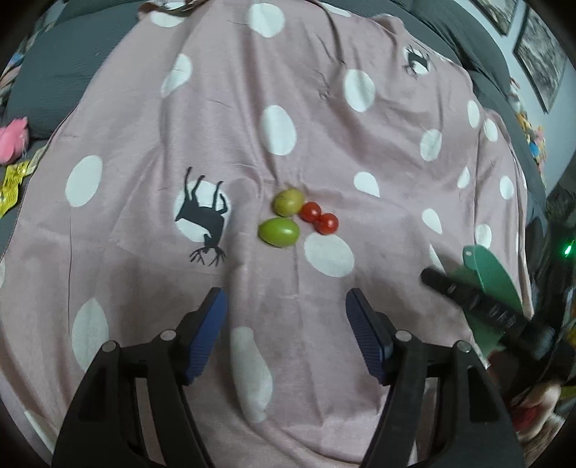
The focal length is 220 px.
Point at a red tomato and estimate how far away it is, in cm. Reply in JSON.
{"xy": [327, 223], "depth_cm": 27.9}
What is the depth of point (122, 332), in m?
0.125
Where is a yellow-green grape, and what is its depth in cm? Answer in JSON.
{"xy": [277, 231], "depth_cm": 23.7}
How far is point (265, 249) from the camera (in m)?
0.244
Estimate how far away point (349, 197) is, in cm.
32.2
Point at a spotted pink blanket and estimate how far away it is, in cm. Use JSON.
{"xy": [324, 101], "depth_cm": 29.9}
